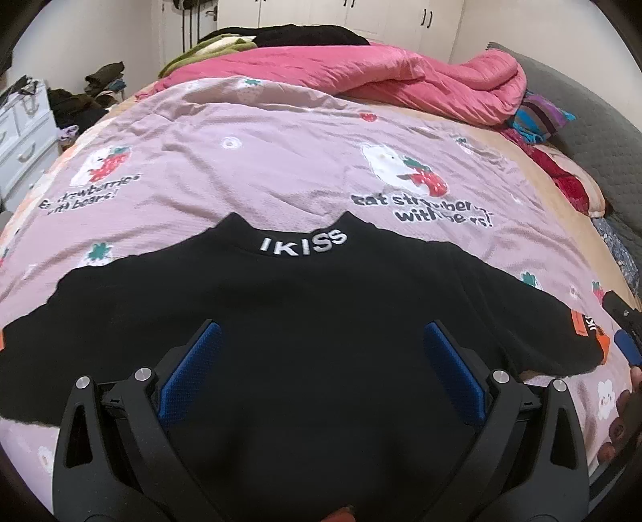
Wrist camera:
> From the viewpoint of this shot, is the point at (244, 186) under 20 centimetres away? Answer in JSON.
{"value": false}
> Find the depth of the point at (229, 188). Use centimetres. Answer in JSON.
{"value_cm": 28.9}
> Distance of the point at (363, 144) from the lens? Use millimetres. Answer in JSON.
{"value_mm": 427}
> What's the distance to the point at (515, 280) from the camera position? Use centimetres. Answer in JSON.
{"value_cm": 26.3}
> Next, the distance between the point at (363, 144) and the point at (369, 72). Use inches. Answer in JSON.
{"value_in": 15.5}
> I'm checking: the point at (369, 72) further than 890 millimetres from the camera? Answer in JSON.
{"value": false}
